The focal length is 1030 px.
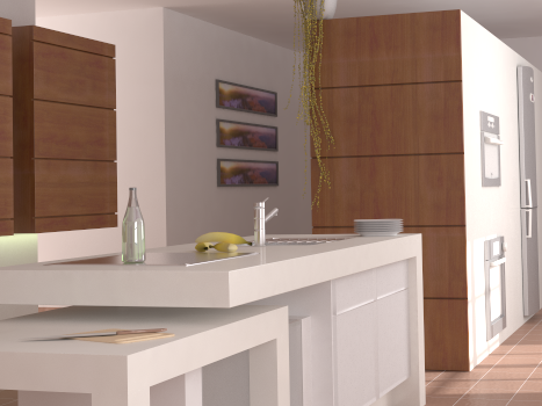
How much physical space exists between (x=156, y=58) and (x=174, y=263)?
536 cm

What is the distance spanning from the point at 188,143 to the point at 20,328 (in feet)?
18.8

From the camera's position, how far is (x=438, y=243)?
5671 mm

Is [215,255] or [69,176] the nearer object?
[215,255]

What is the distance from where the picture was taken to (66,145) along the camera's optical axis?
6321mm

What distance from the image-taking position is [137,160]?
27.4 ft

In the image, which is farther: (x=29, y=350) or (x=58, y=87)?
(x=58, y=87)

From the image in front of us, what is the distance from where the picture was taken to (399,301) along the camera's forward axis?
4585mm

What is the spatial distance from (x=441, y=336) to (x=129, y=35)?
3.98m

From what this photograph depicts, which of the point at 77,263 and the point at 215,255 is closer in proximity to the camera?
the point at 77,263

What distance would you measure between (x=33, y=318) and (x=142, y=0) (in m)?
5.12

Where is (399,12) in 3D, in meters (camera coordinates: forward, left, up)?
(8.55, -1.08, 1.61)

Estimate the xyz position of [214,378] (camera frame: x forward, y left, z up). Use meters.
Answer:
(3.05, 0.16, -0.51)

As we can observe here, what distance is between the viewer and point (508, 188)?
7001 millimetres

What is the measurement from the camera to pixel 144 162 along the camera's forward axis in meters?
8.32

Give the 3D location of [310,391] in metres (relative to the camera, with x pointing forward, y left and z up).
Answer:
(3.80, -0.15, -0.69)

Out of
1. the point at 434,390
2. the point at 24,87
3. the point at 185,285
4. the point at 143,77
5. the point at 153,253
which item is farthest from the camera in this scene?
the point at 143,77

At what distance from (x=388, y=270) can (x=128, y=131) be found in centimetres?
436

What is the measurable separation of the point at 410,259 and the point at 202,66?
4549mm

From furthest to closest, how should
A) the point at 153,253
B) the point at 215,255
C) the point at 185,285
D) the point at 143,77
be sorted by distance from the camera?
1. the point at 143,77
2. the point at 153,253
3. the point at 215,255
4. the point at 185,285

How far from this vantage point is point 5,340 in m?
2.73

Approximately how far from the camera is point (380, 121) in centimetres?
578

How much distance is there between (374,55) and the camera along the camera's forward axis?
19.0 ft
